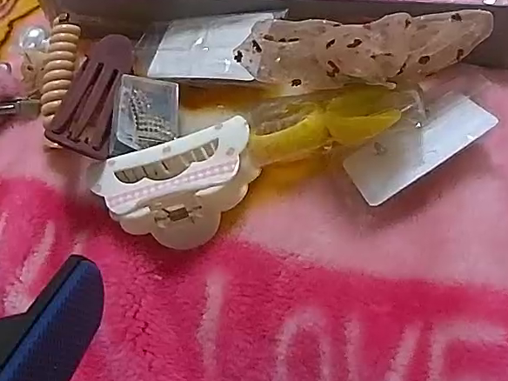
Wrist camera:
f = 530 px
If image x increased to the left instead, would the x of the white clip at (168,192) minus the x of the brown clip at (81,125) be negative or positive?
Negative.
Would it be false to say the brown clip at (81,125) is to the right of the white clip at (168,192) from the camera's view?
Yes.
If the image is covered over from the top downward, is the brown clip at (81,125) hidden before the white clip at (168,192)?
Yes.
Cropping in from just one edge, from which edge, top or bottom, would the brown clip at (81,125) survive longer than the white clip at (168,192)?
Bottom.
